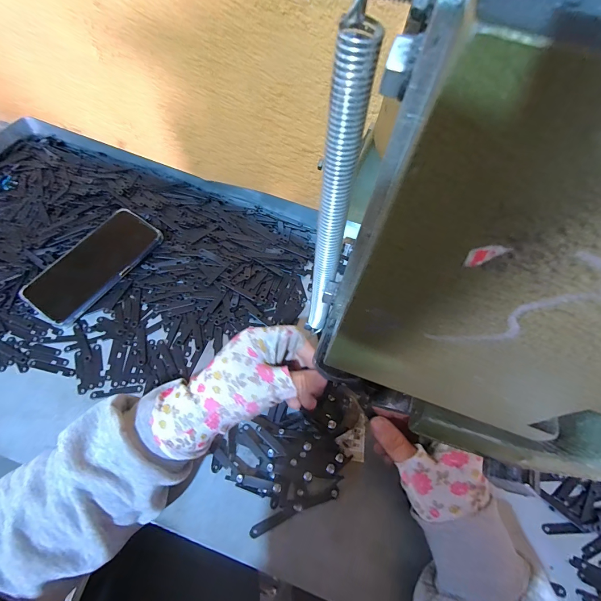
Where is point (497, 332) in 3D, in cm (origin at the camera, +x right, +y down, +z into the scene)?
(5.0, 0.8, 8.2)

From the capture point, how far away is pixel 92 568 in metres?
0.242

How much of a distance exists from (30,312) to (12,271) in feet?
0.213

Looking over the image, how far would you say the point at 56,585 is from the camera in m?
0.234

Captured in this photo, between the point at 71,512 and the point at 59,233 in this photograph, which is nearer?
the point at 71,512

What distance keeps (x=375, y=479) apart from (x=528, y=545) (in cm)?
15.1

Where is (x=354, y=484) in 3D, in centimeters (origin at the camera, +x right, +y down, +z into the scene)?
(5.5, 18.7, 32.5)

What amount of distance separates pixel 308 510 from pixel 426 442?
0.434 feet

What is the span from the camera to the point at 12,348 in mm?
359

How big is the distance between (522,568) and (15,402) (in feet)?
1.568

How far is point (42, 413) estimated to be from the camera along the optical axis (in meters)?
0.332

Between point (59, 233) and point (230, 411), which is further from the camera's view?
point (59, 233)

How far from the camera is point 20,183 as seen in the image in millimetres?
462

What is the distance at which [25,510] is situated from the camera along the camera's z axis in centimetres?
22.9

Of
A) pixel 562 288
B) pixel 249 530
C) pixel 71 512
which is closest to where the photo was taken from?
pixel 562 288

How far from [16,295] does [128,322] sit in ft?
0.467

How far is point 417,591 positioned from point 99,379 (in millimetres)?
358

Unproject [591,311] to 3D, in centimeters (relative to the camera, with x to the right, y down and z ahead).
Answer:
(6.0, 0.2, 6.6)

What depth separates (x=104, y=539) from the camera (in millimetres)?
241

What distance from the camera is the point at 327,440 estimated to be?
321mm

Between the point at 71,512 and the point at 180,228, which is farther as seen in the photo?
the point at 180,228

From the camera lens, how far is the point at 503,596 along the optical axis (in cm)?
21.8

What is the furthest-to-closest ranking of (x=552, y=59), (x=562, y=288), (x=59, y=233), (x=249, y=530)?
(x=59, y=233), (x=249, y=530), (x=562, y=288), (x=552, y=59)
